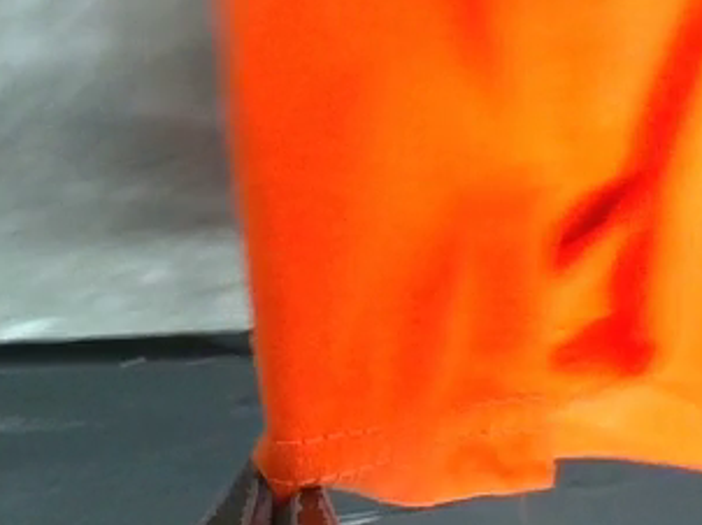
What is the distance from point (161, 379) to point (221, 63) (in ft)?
0.249

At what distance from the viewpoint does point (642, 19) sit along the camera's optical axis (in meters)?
0.194

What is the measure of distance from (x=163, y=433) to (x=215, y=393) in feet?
0.053

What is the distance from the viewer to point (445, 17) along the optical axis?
6.77 inches

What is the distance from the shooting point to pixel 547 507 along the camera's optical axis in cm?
30.3

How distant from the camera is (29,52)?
6.04 inches

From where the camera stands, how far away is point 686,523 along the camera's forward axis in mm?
356

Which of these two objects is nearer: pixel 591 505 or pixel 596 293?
pixel 596 293

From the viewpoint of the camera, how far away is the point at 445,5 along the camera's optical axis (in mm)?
171

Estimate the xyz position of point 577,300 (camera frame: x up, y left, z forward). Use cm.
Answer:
(-1.0, -5.4, 22.0)

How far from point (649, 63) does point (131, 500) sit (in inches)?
6.27

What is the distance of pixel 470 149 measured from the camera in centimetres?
18.7

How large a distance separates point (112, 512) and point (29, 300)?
7.0cm

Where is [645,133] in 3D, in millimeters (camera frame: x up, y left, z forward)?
(28, -65, 209)

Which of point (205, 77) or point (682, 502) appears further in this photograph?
point (682, 502)

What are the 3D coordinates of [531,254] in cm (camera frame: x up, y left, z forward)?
(0.1, -4.0, 20.5)

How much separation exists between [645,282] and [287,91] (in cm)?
10.4

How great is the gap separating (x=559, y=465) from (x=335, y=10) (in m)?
0.177

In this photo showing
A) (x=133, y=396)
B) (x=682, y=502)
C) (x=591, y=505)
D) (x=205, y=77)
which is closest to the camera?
(x=205, y=77)

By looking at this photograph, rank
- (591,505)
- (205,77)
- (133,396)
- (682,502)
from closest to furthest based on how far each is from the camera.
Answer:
1. (205,77)
2. (133,396)
3. (591,505)
4. (682,502)

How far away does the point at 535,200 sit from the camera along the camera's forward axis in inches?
7.88

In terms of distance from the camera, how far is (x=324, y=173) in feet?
0.593

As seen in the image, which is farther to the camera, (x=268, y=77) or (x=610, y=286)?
(x=610, y=286)
